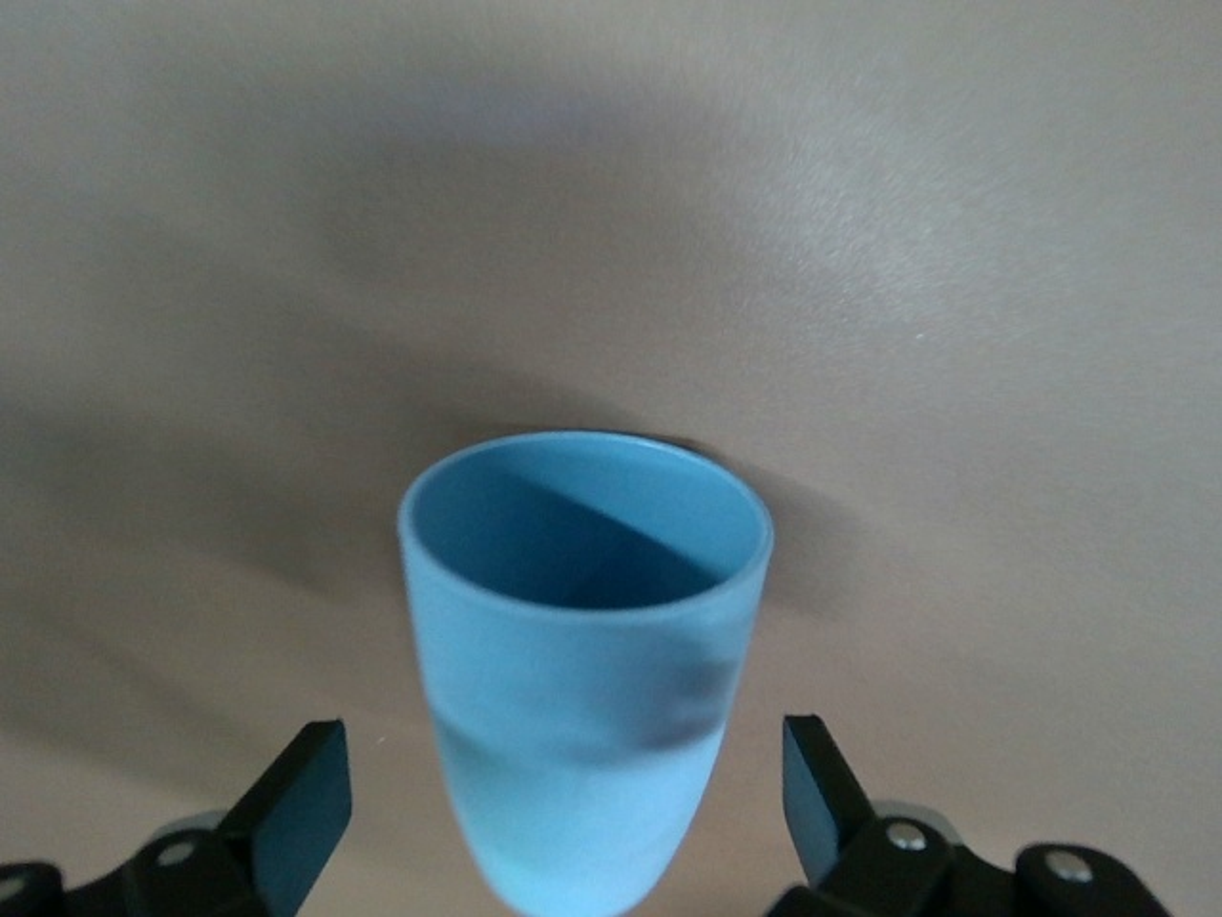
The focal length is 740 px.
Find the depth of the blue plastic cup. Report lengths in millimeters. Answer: about 200 mm
